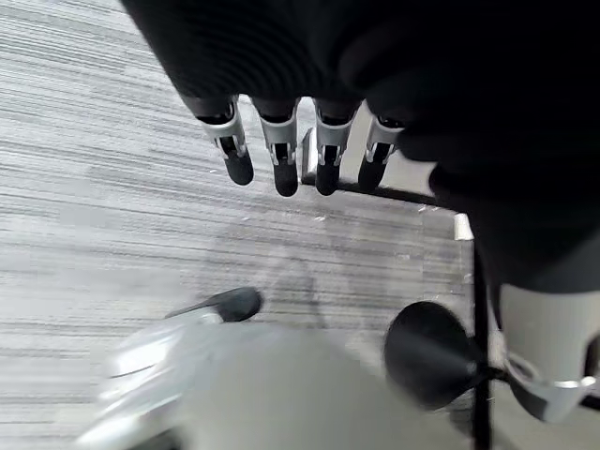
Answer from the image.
In this image, is point (x=162, y=171) over 83 centimetres away from the camera?
A. No
B. Yes

A

I need to know if point (x=157, y=280) is closer than 24 centimetres to the camera.
A. Yes
B. No

B

Distance of point (x=51, y=153) from the lens?
A. 54.1 centimetres
B. 108.3 centimetres
C. 216.7 centimetres
D. 433.5 centimetres

A

Which is at less depth: point (x=270, y=390) or point (x=33, y=323)?
A. point (x=33, y=323)
B. point (x=270, y=390)

B

